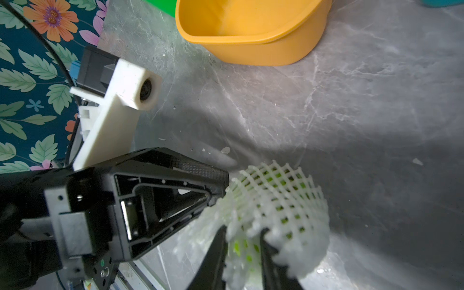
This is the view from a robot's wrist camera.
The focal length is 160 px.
Does aligning the hand with the yellow tub at (223,19) involve moving right? (yes/no)
No.
Is the gripper going to be short of the yellow tub at (223,19) even after moving 40 cm in the direction it points? (yes/no)
No.
In the gripper's own coordinates, how far up or down is the yellow tub at (223,19) from its approach axis? Round it.
Up: 13 cm.
